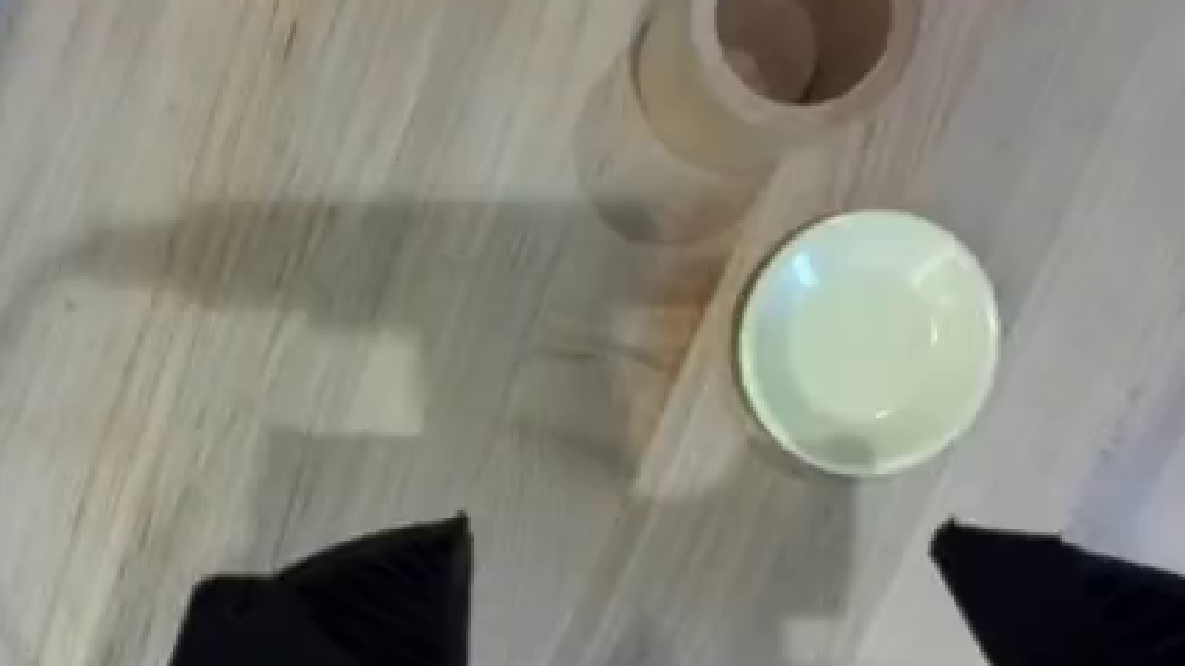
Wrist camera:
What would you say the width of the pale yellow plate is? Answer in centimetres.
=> 8.2 cm
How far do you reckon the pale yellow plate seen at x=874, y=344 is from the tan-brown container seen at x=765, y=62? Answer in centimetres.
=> 9.1 cm
